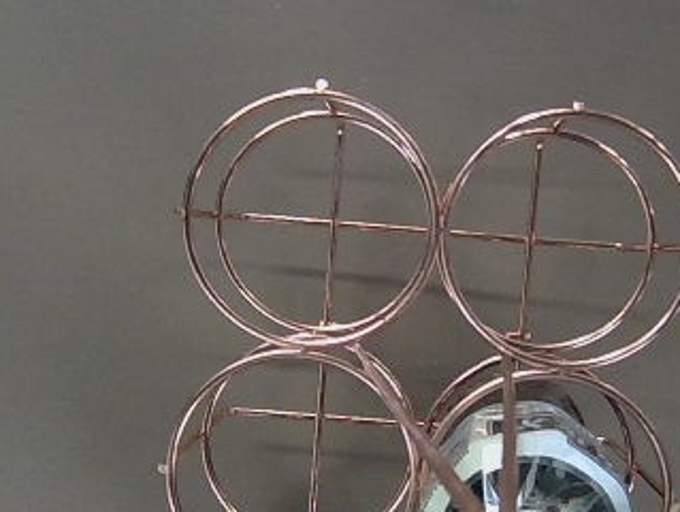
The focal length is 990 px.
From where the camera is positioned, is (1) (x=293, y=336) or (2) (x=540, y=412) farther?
(1) (x=293, y=336)

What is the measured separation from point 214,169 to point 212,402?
0.113m

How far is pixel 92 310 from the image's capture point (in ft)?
1.589

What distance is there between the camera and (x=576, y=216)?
19.10 inches

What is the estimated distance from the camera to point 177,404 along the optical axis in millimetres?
483

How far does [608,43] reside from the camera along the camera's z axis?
0.488 meters

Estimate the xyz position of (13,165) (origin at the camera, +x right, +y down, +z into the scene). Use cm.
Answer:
(-15.6, -4.3, 48.7)

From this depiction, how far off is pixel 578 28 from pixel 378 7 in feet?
0.323

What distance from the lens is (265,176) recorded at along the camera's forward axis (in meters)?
0.486

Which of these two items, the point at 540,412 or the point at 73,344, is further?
the point at 73,344

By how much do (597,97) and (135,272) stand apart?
0.241m

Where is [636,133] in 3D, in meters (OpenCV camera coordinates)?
(0.145, -0.060, 0.484)

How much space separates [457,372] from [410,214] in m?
0.081

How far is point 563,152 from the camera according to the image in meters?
0.486

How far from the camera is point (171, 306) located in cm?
48.4

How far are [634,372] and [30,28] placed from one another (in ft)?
1.104

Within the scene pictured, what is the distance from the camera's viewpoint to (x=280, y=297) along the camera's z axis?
1.590 ft

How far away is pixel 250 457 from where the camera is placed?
0.482m

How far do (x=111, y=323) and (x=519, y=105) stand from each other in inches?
8.84

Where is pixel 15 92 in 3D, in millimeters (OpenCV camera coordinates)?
(-155, -78, 488)

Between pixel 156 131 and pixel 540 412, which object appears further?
pixel 156 131
